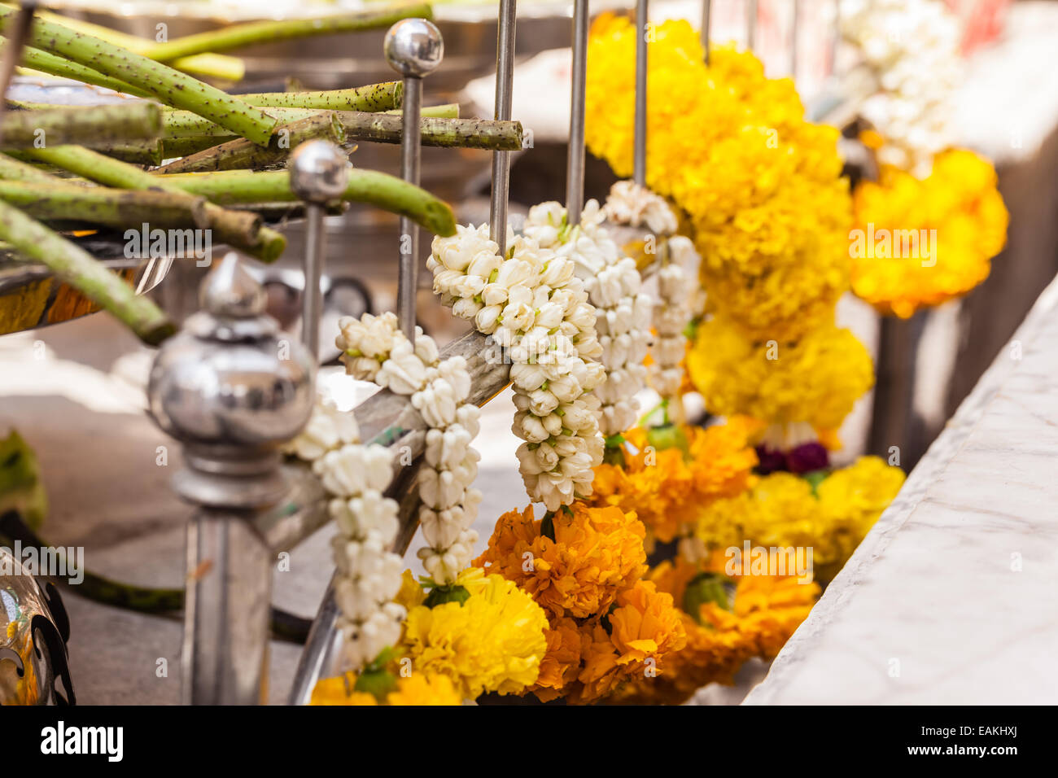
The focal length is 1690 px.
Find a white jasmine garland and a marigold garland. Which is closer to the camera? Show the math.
White jasmine garland: pixel (535, 347), depth ≈ 67.2 cm
Marigold garland: pixel (729, 169), depth ≈ 89.1 cm
Depths: 67.2 < 89.1
Answer: white jasmine garland
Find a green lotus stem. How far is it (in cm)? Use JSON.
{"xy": [346, 133], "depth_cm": 72.4}
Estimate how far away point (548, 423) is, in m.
0.685
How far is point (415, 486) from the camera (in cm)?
63.8
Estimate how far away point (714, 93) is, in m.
0.906
